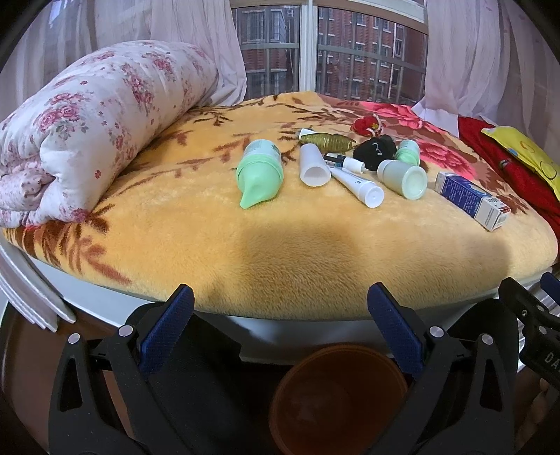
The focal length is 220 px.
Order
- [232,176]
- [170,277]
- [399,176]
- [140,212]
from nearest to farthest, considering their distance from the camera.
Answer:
[170,277], [140,212], [399,176], [232,176]

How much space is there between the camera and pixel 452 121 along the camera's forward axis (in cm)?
51.2

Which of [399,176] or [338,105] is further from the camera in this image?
[338,105]

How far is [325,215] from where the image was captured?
0.195 m

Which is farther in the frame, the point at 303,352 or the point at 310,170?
the point at 303,352

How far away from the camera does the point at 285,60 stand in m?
0.652

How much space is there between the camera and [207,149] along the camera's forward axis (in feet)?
1.158

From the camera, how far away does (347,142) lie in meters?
0.298

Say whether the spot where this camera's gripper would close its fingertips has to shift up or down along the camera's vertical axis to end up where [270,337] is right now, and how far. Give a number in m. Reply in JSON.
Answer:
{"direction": "down", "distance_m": 0.140}

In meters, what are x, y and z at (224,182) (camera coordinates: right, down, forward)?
(-0.068, -0.054, 0.247)

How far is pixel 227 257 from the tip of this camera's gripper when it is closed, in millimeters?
58

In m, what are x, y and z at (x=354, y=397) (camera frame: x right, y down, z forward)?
(0.182, 0.427, 0.392)

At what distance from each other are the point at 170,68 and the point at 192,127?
157mm

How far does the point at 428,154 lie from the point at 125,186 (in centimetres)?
58.9

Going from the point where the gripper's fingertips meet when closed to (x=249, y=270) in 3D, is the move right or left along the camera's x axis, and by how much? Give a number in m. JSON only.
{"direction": "left", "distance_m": 0.025}

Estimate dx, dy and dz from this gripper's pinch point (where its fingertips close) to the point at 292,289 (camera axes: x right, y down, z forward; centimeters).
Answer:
(0.8, 1.3, 3.2)

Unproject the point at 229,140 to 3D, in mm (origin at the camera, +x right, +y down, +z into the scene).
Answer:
(-97, -163, 373)

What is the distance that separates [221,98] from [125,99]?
44.5 centimetres

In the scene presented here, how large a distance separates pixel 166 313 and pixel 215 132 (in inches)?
16.08

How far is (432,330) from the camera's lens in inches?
2.45

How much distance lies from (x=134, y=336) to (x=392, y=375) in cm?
40.9

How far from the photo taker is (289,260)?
0.168m

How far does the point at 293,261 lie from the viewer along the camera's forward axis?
0.550ft

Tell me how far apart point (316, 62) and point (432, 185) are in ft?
1.879

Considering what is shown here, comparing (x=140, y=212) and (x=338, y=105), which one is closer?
(x=140, y=212)

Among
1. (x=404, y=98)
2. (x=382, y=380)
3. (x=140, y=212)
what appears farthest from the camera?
(x=404, y=98)

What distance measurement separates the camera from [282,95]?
615mm
